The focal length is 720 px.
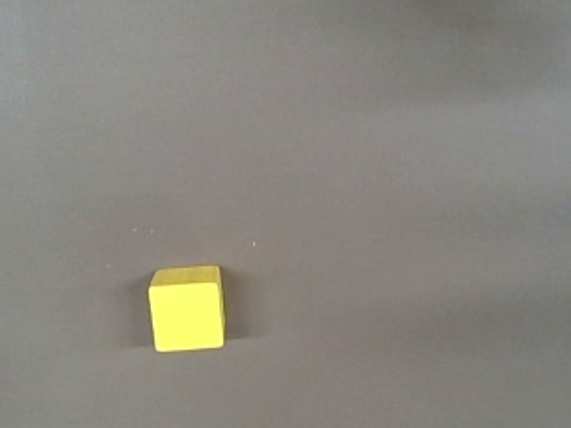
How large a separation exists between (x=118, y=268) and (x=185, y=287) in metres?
0.076

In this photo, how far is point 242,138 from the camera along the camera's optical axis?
0.537 m

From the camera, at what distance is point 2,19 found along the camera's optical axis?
0.511m

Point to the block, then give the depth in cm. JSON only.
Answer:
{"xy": [186, 309], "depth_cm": 50.0}

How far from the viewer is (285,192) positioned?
546mm

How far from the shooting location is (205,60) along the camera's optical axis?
0.526 meters

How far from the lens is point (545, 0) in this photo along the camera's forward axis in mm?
535

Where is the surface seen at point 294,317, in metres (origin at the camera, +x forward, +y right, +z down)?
(0.564, 0.007, 0.081)

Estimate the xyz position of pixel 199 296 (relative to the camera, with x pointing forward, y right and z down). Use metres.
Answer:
(0.501, -0.060, 0.058)

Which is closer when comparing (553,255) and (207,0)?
(207,0)

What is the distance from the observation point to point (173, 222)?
0.545 m

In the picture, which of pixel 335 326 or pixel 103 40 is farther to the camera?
pixel 335 326

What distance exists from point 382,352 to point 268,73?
235 mm

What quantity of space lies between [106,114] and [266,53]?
4.94 inches

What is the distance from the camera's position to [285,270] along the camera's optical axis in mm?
557

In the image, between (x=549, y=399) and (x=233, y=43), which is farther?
(x=549, y=399)

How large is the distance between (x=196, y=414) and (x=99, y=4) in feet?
1.058

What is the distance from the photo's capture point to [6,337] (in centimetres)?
55.1
